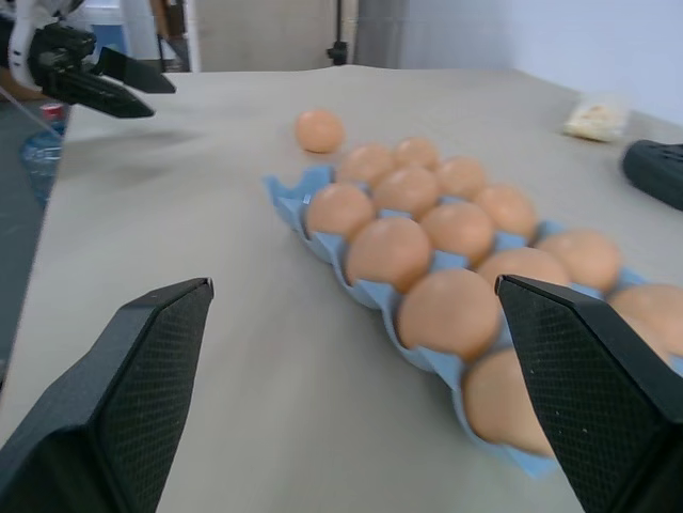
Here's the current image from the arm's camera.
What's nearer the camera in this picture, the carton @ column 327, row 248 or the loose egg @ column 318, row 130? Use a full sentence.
Checking the carton @ column 327, row 248 against the loose egg @ column 318, row 130, the one with less depth is the carton.
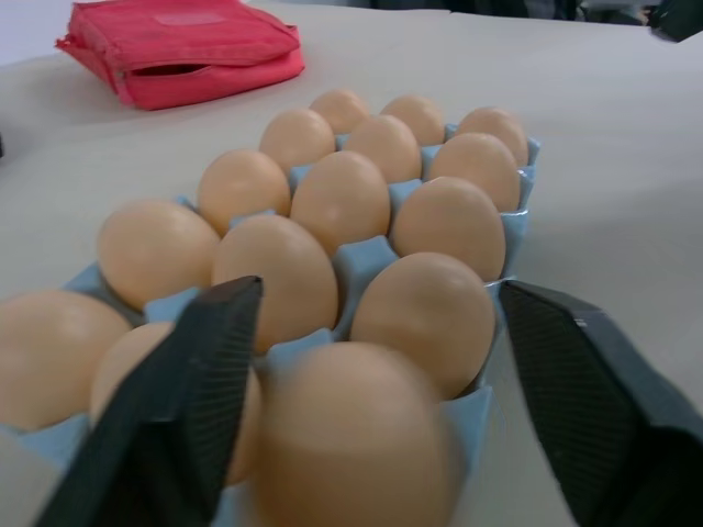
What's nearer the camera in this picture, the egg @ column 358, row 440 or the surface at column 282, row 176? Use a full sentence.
Checking the egg @ column 358, row 440 against the surface at column 282, row 176, the one with less depth is the egg @ column 358, row 440.
